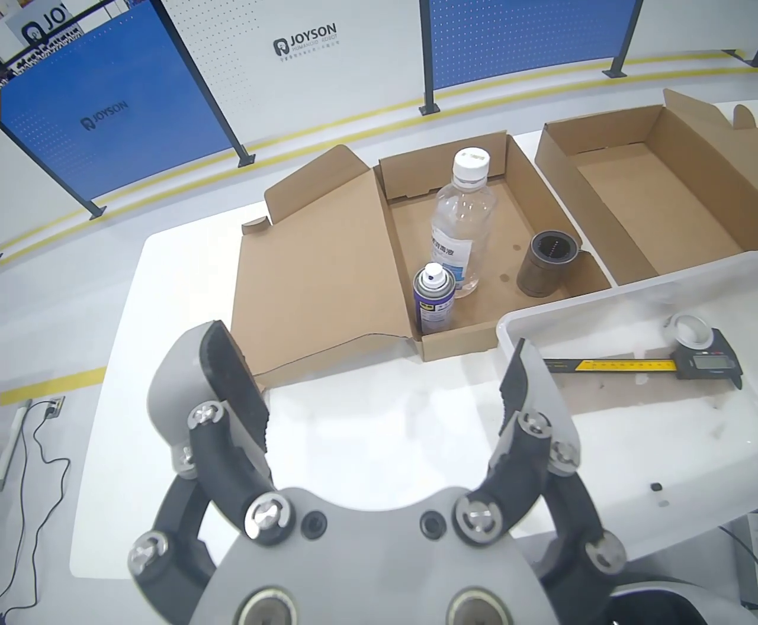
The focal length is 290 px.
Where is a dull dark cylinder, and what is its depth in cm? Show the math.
Pixel: (545, 264)
Edge pixels: (533, 297), (561, 231)
Size in pixels = sqrt((561 - 533)^2 + (297 - 231)^2) = 72 px
True size ≈ 8.4 cm
Distance from the camera = focal length * true size / size in pixels = 290 * 8.4 / 72 = 33.8 cm
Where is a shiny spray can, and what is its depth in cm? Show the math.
Pixel: (434, 299)
Edge pixels: (415, 299), (454, 296)
Size in pixels = sqrt((454 - 415)^2 + (299 - 296)^2) = 39 px
True size ≈ 4.0 cm
Distance from the camera = focal length * true size / size in pixels = 290 * 4.0 / 39 = 29.7 cm
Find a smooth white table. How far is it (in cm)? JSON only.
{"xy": [356, 427], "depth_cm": 33.6}
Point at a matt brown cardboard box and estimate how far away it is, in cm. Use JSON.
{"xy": [333, 285], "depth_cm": 38.2}
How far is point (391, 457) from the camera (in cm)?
31.4
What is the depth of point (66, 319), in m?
1.78
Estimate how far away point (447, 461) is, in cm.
30.2
